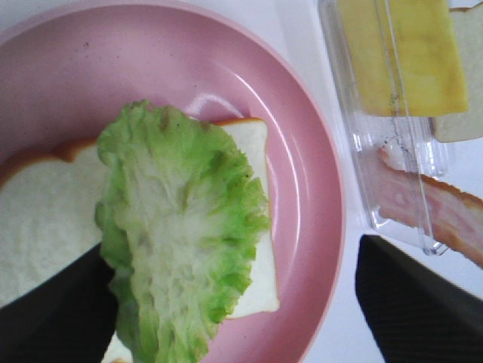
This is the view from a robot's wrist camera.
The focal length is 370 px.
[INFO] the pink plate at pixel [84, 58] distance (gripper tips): 108 millimetres.
